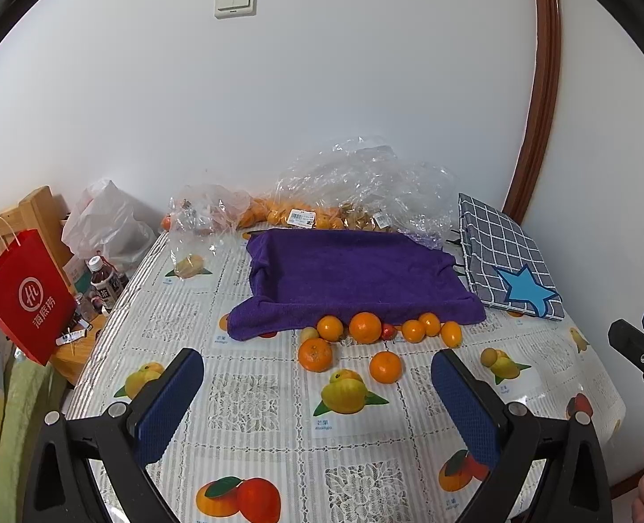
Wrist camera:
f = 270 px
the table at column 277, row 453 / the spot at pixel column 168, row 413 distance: 21 cm.
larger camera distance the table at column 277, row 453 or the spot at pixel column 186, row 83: The spot at pixel column 186, row 83.
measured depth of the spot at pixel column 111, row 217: 48 cm.
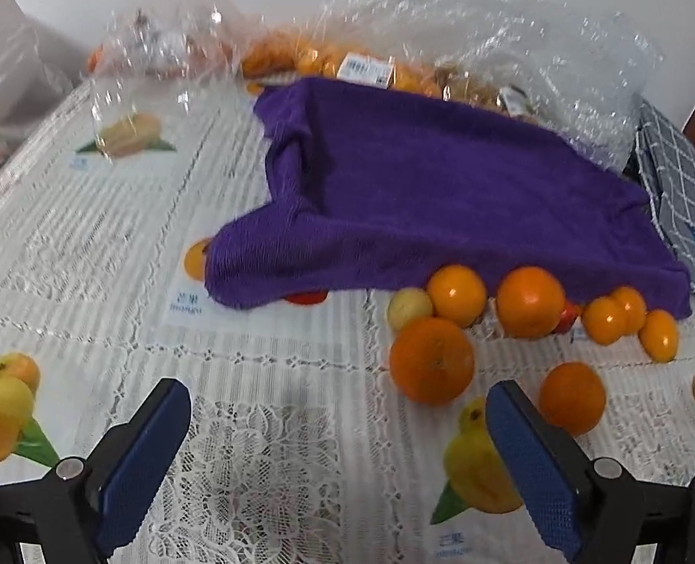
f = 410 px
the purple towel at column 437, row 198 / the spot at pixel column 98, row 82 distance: 30 cm.
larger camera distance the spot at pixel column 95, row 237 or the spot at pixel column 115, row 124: The spot at pixel column 115, row 124.
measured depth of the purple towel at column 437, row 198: 30 cm.
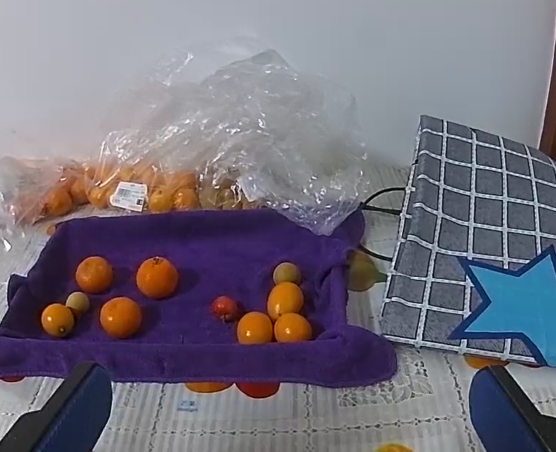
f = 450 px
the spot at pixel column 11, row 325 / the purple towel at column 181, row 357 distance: 19 cm.
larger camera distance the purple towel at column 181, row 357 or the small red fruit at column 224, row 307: The small red fruit.
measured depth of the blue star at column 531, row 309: 36 cm.
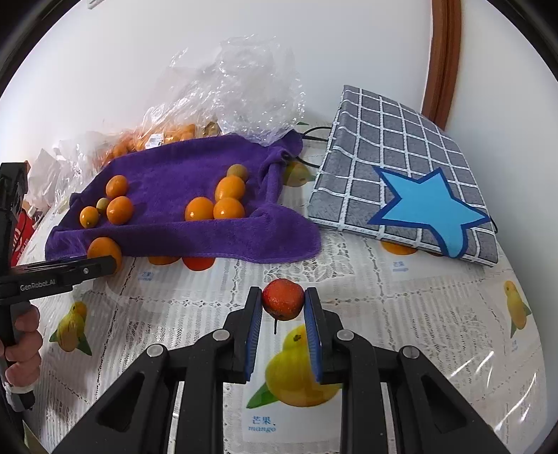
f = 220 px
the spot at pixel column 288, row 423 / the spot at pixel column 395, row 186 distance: 26 cm.
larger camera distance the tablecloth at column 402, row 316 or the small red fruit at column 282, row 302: The tablecloth.
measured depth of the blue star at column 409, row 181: 24 cm.
